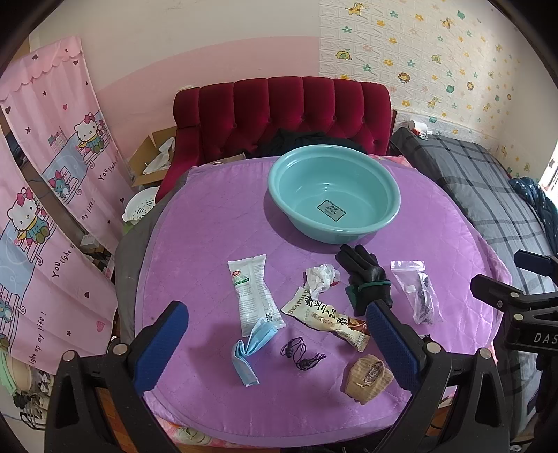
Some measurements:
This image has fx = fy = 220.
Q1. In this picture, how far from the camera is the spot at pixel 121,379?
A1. Its depth is about 0.05 m.

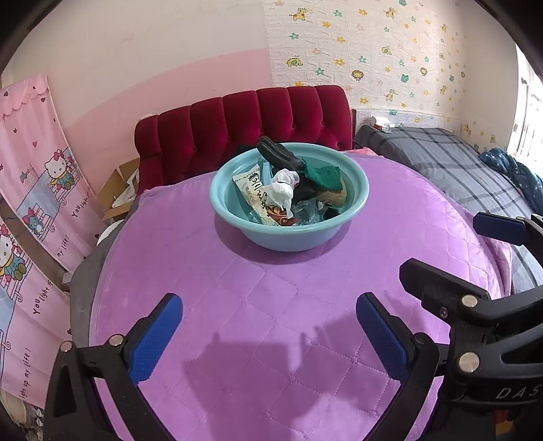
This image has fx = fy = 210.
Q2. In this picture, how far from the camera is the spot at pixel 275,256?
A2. Its depth is about 0.35 m.

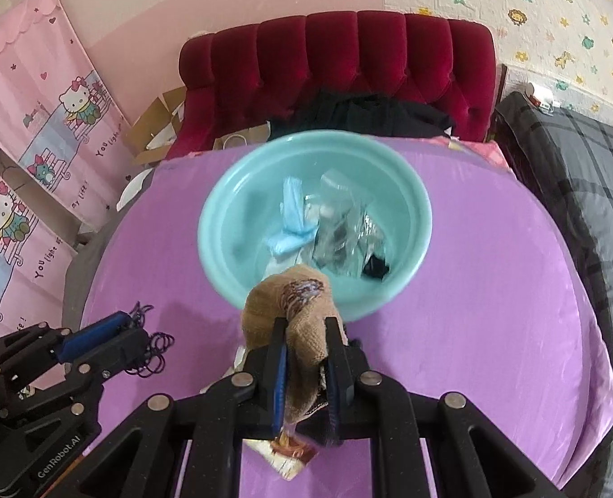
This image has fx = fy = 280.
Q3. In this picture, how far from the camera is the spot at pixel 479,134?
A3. Its depth is about 0.90 m.

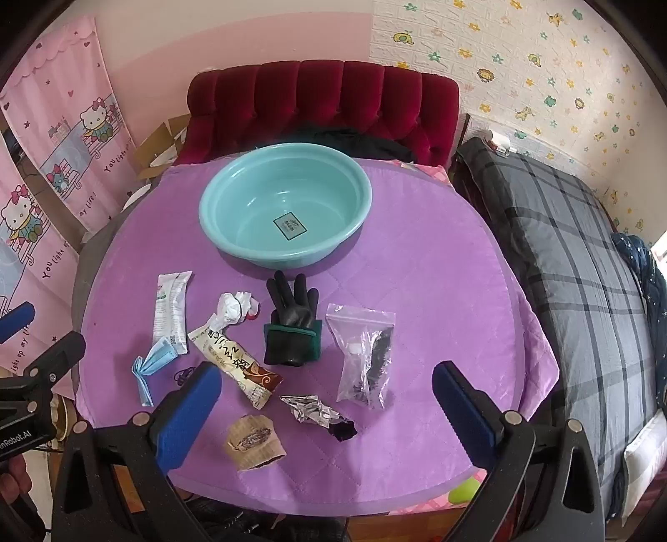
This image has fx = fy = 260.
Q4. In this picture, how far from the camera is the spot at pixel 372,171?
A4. Its depth is about 0.53 m.

